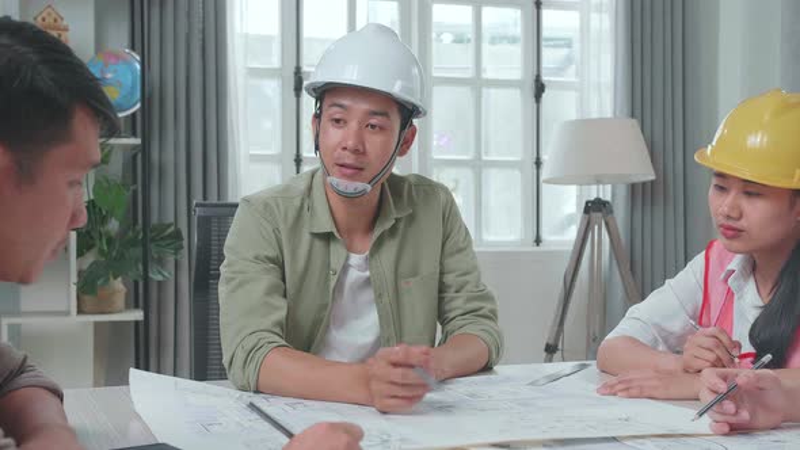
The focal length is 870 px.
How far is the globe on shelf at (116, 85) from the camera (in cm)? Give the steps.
Opposite edges: (119, 49), (119, 117)
Actual span across the view ≈ 26.5 cm
Span in the image = 117 - 49 = 68 px
Depth = focal length × actual span / span in the image = 870 × 26.5 / 68 = 339.0 cm
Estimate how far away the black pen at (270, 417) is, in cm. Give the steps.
Opposite edges: (248, 402), (293, 437)
Actual span across the view ≈ 7.1 cm
Span in the image = √((293 - 248)² + (437 - 402)²) = 57 px
Depth = focal length × actual span / span in the image = 870 × 7.1 / 57 = 108.4 cm
